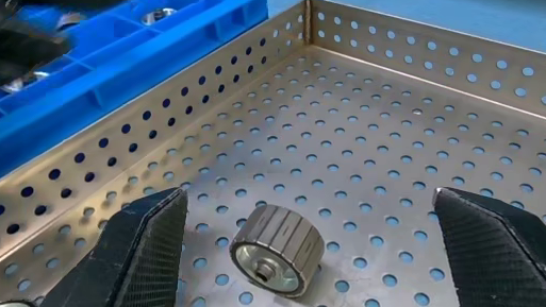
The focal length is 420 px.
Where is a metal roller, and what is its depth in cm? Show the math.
Location: (278, 246)
Endpoints: (239, 230), (316, 269)
Size in the image = √((316 - 239)² + (269 - 230)²) = 86 px
True size ≈ 3.6 cm
Distance = focal length · true size / size in the image = 420 · 3.6 / 86 = 17.6 cm
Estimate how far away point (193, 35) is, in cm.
26.1
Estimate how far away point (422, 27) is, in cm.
28.5
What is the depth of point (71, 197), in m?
0.234
